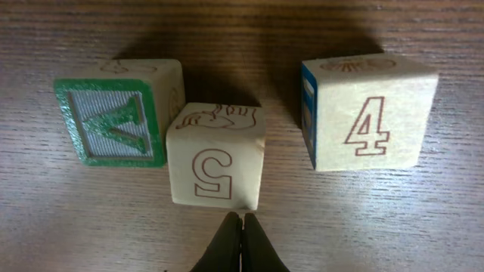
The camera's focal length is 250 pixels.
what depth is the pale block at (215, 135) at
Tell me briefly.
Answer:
Around 7.4 cm.
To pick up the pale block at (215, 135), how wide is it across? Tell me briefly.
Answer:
About 2.9 cm, judging by the image.
